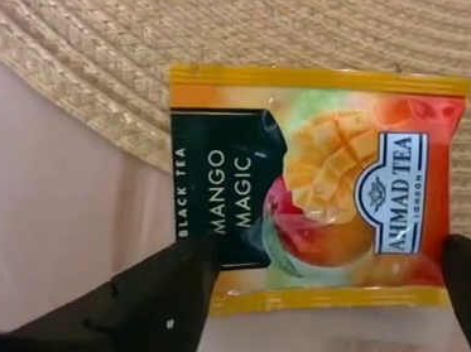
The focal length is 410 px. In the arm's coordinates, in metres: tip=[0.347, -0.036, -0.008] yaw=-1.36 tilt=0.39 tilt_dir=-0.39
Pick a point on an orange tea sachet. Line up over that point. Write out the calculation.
Orange tea sachet: at (316, 205)
Going straight down, the gripper lands at: (331, 250)
Gap right in the picture ≈ -0.005 m
Gap up in the picture ≈ 0.012 m
Picture right, in the arm's axes = (cos(yaw), sin(yaw)) = (cos(-1.36), sin(-1.36)) = (0.209, -0.978)
Picture up, in the arm's axes = (-sin(yaw), cos(yaw)) = (0.978, 0.209)
Move = gap right × picture right + gap up × picture up = -0.005 × (0.209, -0.978) + 0.012 × (0.978, 0.209) = (0.011, 0.007) m
Goal = tip + move = (0.347, -0.036) + (0.011, 0.007) = (0.358, -0.029) m
Length of the move = √(0.011² + 0.007²) = 0.013 m
Lined up to begin with (within 0.02 m)? 0.013 < 0.02, so yes
